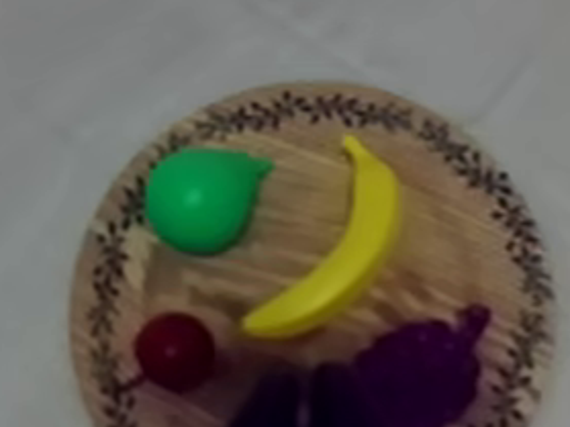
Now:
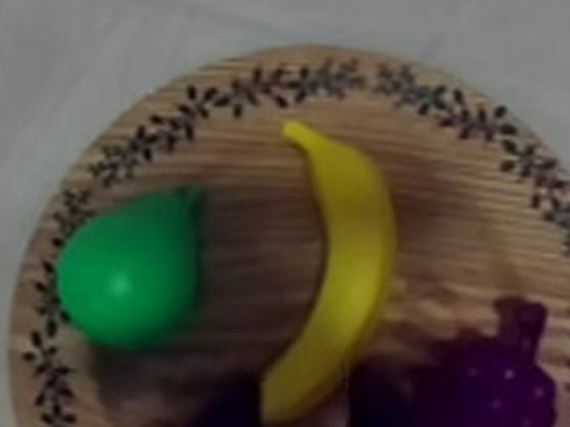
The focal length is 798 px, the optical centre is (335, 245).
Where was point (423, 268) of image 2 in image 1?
[411, 269]
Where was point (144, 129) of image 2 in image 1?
[244, 109]
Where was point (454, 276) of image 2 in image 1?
[433, 282]
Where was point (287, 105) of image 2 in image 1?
[351, 125]
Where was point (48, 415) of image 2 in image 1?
[98, 284]
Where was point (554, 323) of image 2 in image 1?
[496, 337]
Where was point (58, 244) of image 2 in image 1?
[152, 166]
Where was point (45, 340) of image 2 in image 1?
[118, 230]
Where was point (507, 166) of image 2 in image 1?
[496, 215]
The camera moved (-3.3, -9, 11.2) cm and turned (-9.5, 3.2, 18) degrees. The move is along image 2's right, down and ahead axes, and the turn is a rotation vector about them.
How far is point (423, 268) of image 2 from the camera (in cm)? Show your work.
In image 1: (411, 269)
Lens distortion: small
With the camera's turn undone = (411, 269) rotated by (9.5, -3.2, -18) degrees = (350, 120)
Disparity in y = 120 - 268 = -148 px
Pixels from centre = 120 - 245 = -125 px
Depth = (focal length * move down - pixels from centre * move ahead) / disparity = (798 * (-9) - (-125) * 11.2) / (-148) = (-7182 - (-1400)) / (-148) = -5782 / (-148) = 39.1 cm
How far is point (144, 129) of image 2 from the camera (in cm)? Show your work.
In image 1: (244, 109)
Lens distortion: too large to triangulate
Estimated depth ≈ 39.8 cm
